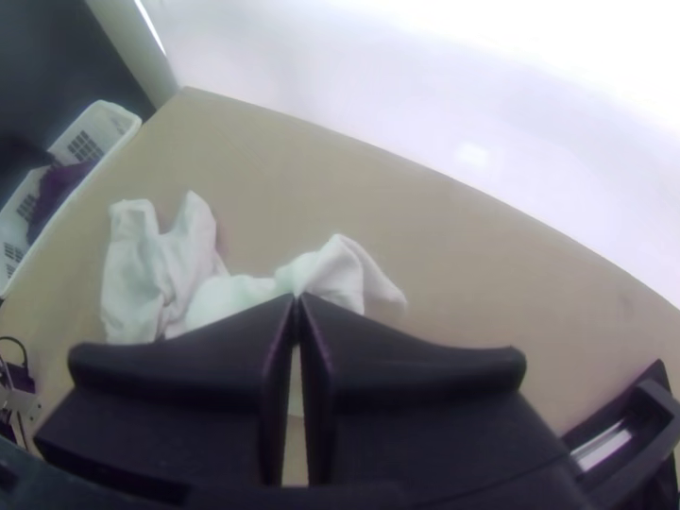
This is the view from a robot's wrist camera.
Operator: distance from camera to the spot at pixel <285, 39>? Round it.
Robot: The spot at pixel <285, 39> has a depth from the camera of 49 centimeters.
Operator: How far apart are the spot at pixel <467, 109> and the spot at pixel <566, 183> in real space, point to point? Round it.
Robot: distance from the spot at pixel <467, 109> to the spot at pixel <566, 183> is roughly 19 centimeters
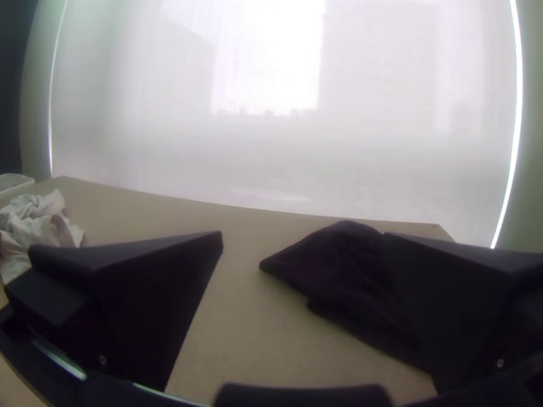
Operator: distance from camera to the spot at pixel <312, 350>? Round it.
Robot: The spot at pixel <312, 350> has a depth from the camera of 22 centimeters.
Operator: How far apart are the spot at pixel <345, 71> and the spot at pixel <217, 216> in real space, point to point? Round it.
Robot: distance from the spot at pixel <345, 71> to the spot at pixel <217, 216> is roughly 45 centimeters
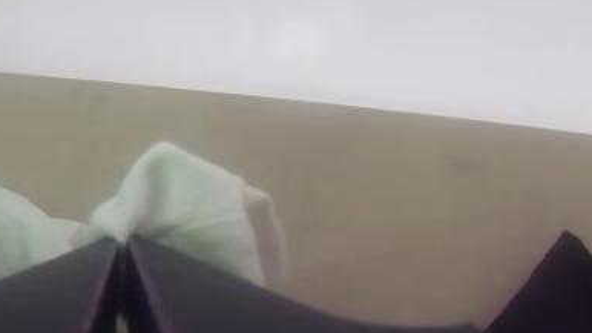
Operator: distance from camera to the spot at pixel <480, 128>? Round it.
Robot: The spot at pixel <480, 128> has a depth from the camera of 40 centimeters.
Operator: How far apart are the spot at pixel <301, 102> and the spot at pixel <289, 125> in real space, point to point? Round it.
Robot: distance from the spot at pixel <301, 102> to the spot at pixel <289, 125> is roughly 2 centimeters
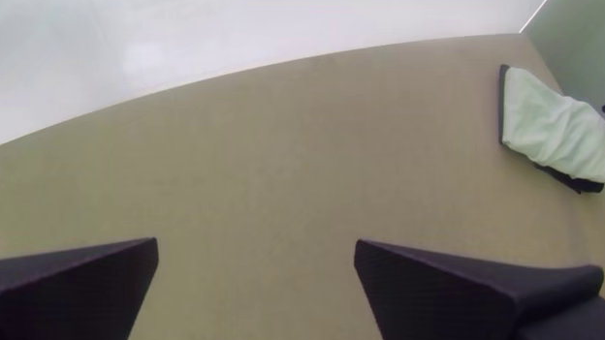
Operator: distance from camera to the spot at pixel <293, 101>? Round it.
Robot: The spot at pixel <293, 101> has a depth from the camera of 49 centimeters.
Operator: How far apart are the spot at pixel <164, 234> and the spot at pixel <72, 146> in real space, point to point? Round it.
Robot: distance from the spot at pixel <164, 234> to the spot at pixel <72, 146> is roughly 20 centimeters
